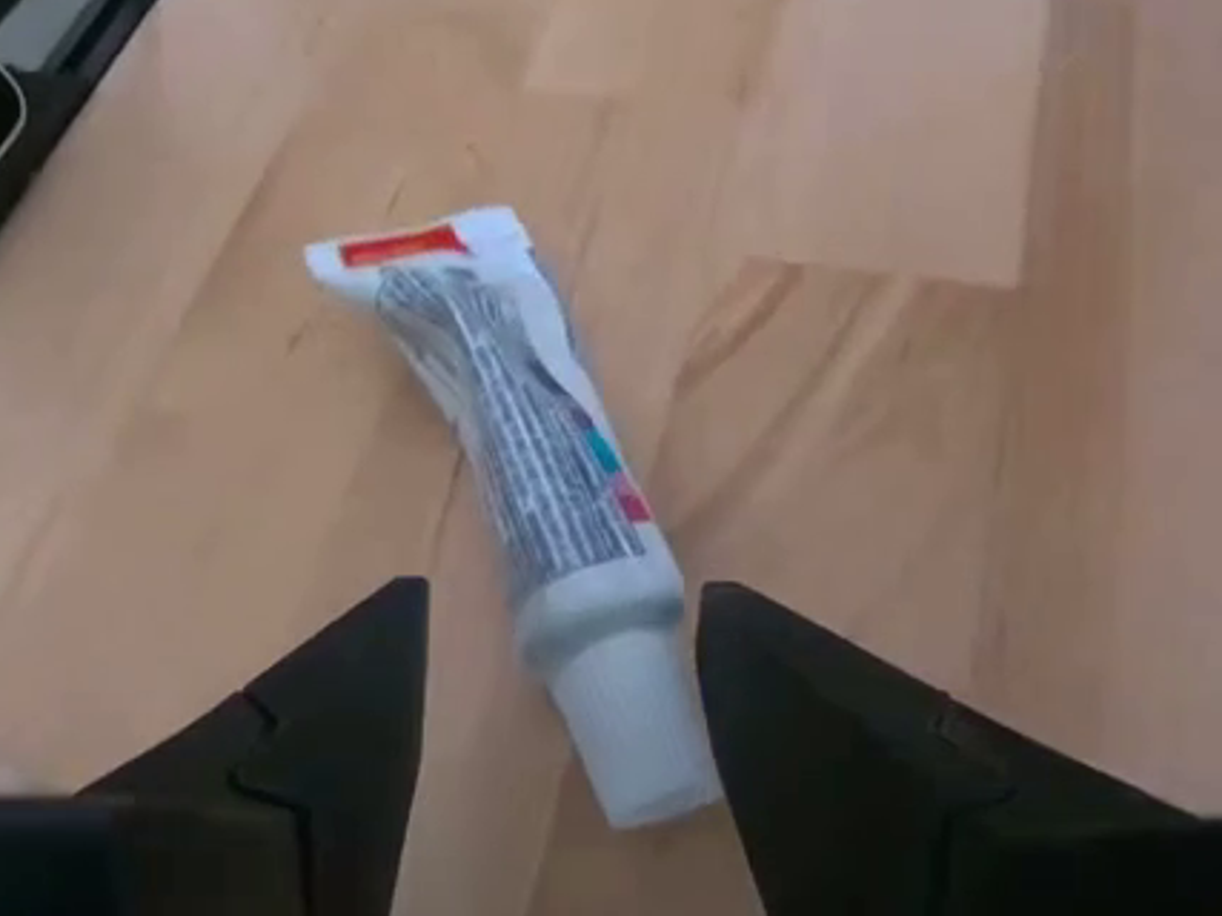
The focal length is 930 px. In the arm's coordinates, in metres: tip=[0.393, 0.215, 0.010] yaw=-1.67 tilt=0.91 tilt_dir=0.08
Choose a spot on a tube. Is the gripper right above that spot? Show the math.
Tube: at (522, 473)
Going straight down, the gripper lands at: (583, 613)
Offset right in the image ≈ -0.007 m
Offset up in the image ≈ 0.018 m
Image right, in the arm's axes = (cos(yaw), sin(yaw)) = (cos(-1.67), sin(-1.67)) = (-0.099, -0.995)
Image up, in the arm's axes = (-sin(yaw), cos(yaw)) = (0.995, -0.099)
Move = offset right × image right + offset up × image up = -0.007 × (-0.099, -0.995) + 0.018 × (0.995, -0.099) = (0.019, 0.005) m
New position = tip + move = (0.393, 0.215) + (0.019, 0.005) = (0.412, 0.220) m
Distance to move = √(0.019² + 0.005²) = 0.01965 m
Lined up (within 0.02 m)? 0.01965 < 0.02, so yes
